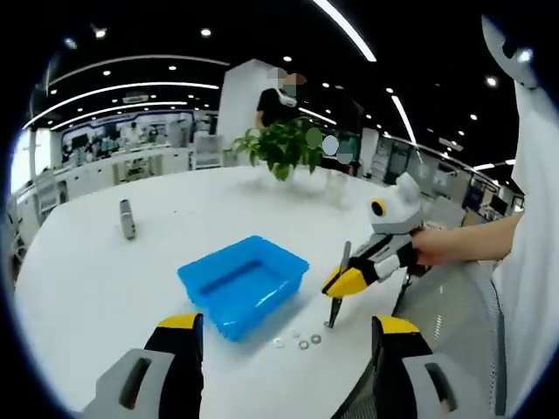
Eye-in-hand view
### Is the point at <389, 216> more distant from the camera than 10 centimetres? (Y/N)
Y

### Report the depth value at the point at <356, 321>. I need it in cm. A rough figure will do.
25 centimetres

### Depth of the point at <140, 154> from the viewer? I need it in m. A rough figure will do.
1.87 metres

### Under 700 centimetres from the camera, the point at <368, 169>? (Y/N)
Y

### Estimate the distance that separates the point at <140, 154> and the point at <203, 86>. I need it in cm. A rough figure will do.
322 centimetres

